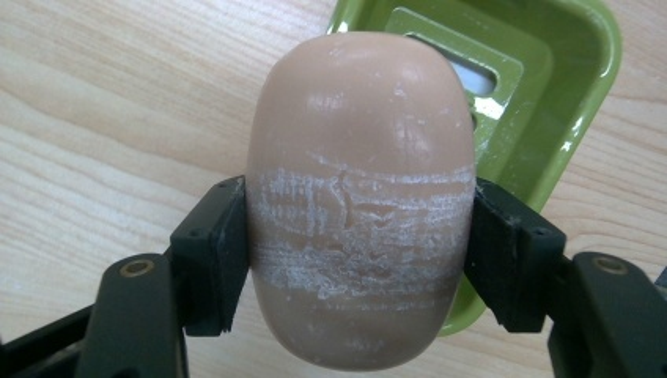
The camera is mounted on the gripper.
<question>Quick check: how far is the green soap dish @ (552, 103) from the surface at (239, 77)? Answer in cm. Spell it out.</question>
<answer>Twelve centimetres.</answer>
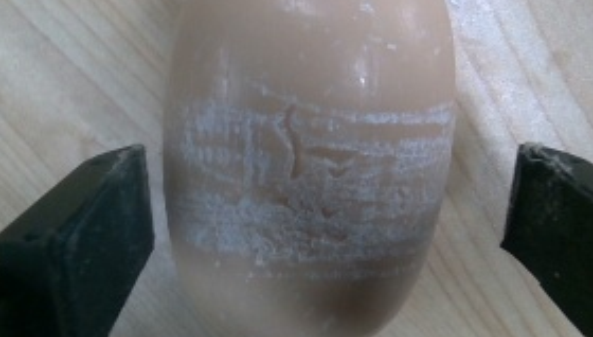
<question>Quick check: how far is the soap bar @ (310, 130) from the surface at (259, 221)? Answer in cm. Spell it out.</question>
<answer>Two centimetres.</answer>
